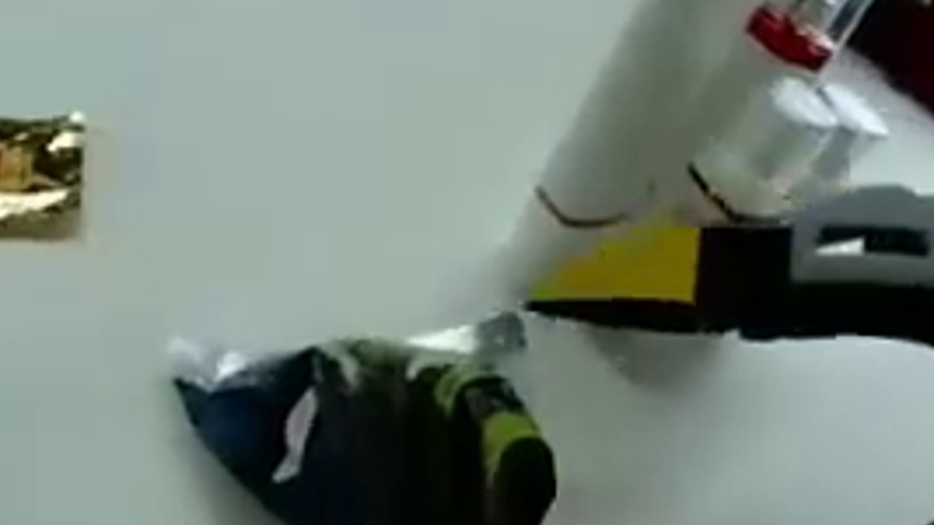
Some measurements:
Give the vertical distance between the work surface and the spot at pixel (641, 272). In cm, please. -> 8.9 centimetres
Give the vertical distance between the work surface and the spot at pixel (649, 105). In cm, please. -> 8.9 centimetres
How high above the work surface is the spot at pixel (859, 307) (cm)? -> 11.6 centimetres
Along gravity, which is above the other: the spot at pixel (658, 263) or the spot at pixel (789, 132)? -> the spot at pixel (789, 132)
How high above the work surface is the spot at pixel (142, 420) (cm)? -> 0.0 centimetres
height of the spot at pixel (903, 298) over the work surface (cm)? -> 12.5 centimetres
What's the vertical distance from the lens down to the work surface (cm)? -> 18.9 centimetres
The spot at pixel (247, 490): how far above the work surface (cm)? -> 0.0 centimetres
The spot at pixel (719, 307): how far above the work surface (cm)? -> 9.5 centimetres
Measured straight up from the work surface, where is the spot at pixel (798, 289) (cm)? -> 11.0 centimetres
